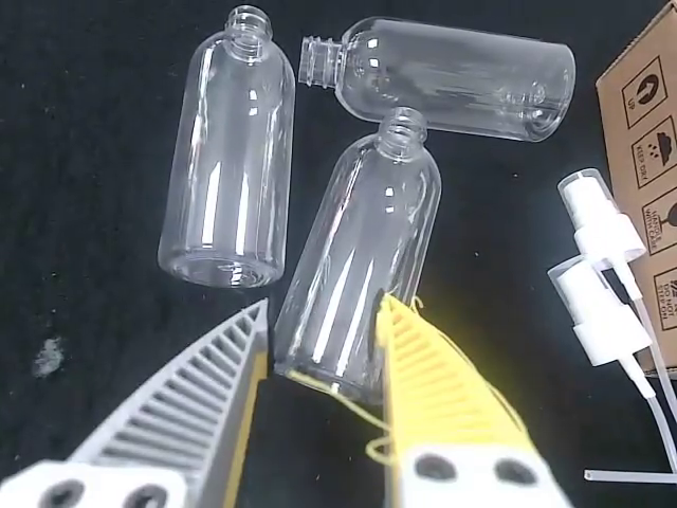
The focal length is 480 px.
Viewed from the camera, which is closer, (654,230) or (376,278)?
(376,278)

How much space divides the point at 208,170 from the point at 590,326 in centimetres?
15.5

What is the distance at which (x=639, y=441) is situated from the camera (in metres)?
0.184

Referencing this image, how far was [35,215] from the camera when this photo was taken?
7.17 inches

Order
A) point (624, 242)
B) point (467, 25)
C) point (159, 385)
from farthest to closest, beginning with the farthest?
point (467, 25), point (624, 242), point (159, 385)

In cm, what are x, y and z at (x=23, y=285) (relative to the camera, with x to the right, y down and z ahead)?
(-10.8, 1.4, 17.2)

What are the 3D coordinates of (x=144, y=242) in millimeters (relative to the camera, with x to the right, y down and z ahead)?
(-69, -2, 184)

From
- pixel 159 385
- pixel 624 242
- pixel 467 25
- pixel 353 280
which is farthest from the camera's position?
pixel 467 25

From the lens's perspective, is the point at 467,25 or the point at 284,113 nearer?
the point at 284,113

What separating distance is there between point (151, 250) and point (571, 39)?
0.804ft

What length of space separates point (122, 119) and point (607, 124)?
0.228 metres

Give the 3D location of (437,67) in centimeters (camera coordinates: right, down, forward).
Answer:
(4.6, -7.3, 19.7)

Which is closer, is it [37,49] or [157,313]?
[157,313]

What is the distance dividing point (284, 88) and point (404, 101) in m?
0.052

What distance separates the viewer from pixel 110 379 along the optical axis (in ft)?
0.542

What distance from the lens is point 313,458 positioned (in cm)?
16.6

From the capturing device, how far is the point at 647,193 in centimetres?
20.7

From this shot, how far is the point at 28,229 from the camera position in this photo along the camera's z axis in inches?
7.08

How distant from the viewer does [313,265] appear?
0.554 feet

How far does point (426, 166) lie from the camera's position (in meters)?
0.184

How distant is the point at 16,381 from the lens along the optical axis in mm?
160

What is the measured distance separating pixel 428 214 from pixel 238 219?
7.1 cm

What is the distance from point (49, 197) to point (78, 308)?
4.7cm
